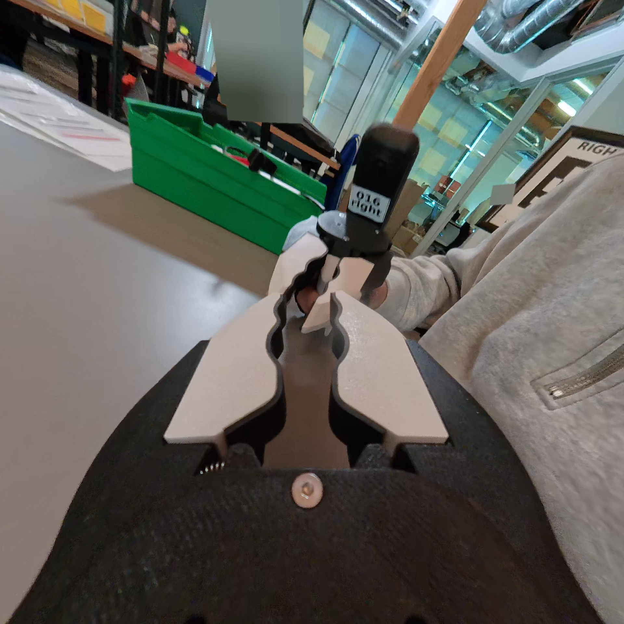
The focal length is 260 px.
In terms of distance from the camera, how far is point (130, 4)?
2.934 ft

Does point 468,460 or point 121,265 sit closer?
point 468,460

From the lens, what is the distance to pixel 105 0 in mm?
2181

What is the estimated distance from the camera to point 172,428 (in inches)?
2.56

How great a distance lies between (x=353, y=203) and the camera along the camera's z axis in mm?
264

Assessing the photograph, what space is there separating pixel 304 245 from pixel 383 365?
16.5cm

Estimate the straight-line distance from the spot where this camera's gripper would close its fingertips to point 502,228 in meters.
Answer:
0.38

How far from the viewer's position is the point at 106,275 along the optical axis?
0.24m

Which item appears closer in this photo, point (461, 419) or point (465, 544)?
point (465, 544)

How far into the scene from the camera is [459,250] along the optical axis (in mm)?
416

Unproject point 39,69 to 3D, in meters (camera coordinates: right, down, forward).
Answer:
(-3.161, -2.818, 3.037)

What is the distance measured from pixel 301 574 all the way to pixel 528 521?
4.3 centimetres

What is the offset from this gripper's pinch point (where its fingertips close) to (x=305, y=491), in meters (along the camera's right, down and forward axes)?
(0.000, 0.045, -0.092)

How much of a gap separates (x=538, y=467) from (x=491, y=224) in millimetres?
748

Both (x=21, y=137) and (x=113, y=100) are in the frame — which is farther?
(x=113, y=100)

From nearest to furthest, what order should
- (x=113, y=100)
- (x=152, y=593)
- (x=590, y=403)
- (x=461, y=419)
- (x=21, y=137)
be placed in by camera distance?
(x=152, y=593), (x=461, y=419), (x=590, y=403), (x=21, y=137), (x=113, y=100)

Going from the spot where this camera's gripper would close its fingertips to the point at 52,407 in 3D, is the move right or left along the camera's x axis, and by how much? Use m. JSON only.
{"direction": "left", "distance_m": 0.146}

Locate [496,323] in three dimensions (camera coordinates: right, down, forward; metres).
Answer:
(0.185, 0.012, 0.262)

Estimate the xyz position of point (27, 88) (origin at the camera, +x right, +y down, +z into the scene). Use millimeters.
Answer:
(-520, -408, 478)

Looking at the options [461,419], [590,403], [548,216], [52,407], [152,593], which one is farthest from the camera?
[548,216]

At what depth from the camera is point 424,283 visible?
356 millimetres

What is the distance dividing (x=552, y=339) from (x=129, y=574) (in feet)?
0.91

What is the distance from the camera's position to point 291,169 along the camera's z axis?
533mm

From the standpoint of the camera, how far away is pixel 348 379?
78mm

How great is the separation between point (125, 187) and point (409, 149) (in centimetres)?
38.8

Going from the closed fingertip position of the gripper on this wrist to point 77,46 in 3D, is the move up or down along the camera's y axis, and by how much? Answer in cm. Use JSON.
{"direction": "up", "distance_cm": 175.5}

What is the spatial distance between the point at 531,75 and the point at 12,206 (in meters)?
4.69
